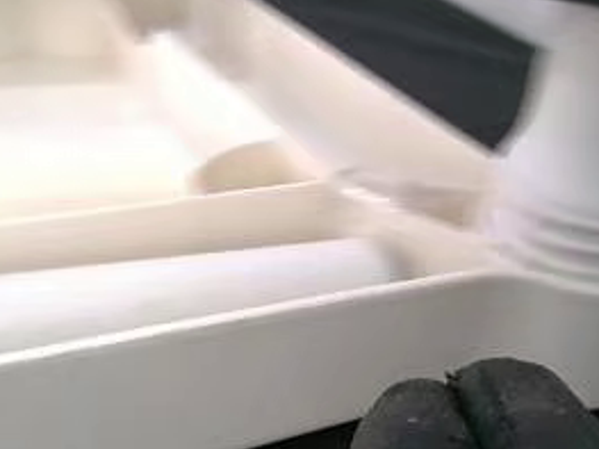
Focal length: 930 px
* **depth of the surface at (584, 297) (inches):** 8.5
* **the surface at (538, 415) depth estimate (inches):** 3.0
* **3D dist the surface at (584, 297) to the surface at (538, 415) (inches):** 5.8
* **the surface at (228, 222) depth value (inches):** 9.5
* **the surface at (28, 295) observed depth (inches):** 8.0
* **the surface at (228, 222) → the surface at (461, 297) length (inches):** 2.5
